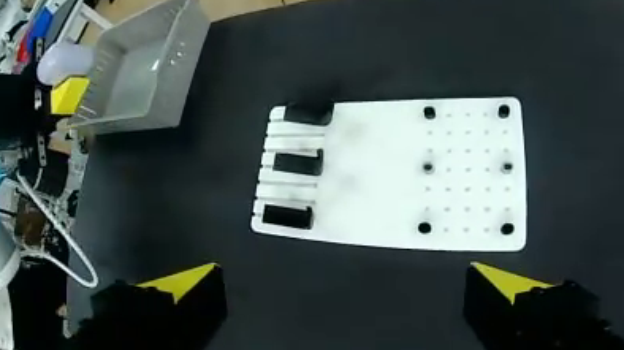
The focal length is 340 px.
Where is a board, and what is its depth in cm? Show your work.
Pixel: (399, 171)
Opposite edges: (388, 100), (388, 247)
Size in the image = 247 − 100 = 147 px
Real size ≈ 15.9 cm
Distance from the camera = focal length × real size ÷ size in the image = 340 × 15.9 ÷ 147 = 36.8 cm
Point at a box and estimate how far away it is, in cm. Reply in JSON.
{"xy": [146, 60], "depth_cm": 58.6}
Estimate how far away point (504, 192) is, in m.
0.300
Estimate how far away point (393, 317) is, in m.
0.300
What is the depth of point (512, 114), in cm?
32.0
